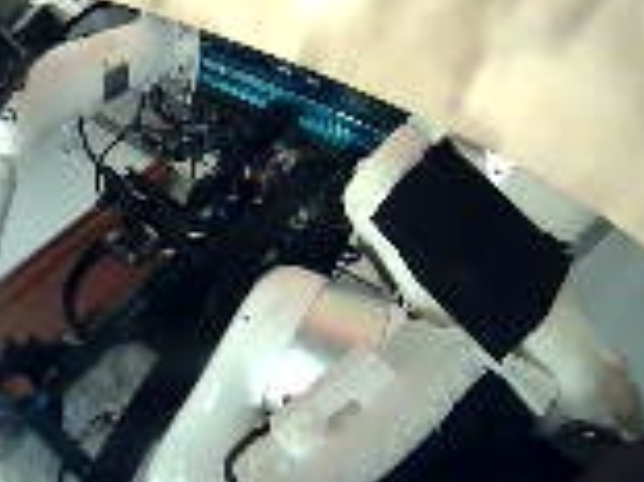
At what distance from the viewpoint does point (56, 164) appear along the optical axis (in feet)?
4.69

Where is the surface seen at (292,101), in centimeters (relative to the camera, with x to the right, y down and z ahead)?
(-3.6, -19.0, 40.6)

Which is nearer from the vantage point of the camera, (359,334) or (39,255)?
(359,334)

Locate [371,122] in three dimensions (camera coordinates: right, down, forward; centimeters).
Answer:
(6.8, -14.7, 38.7)

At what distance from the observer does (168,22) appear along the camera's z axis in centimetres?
34.2

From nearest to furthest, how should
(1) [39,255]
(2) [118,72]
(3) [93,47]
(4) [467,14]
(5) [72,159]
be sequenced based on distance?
(4) [467,14], (3) [93,47], (2) [118,72], (1) [39,255], (5) [72,159]

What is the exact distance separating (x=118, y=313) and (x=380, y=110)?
65.9cm

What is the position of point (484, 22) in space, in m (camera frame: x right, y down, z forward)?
(0.156, -0.177, 0.223)

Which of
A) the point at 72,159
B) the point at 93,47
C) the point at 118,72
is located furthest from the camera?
the point at 72,159

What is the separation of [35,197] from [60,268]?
56.3cm

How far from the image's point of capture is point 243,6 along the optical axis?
0.28m

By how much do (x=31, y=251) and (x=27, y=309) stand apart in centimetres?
37.3

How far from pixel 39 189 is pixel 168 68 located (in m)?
1.67

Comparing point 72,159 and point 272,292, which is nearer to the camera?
point 272,292

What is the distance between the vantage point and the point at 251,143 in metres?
0.37

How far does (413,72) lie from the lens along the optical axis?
0.28 m

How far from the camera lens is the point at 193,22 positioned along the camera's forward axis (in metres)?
0.31

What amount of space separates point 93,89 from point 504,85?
456mm

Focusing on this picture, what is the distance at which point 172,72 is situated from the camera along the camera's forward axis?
407 mm

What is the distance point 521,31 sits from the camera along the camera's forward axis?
217mm

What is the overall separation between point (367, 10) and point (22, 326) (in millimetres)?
1610

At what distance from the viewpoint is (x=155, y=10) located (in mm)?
313

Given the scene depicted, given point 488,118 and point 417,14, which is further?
point 488,118
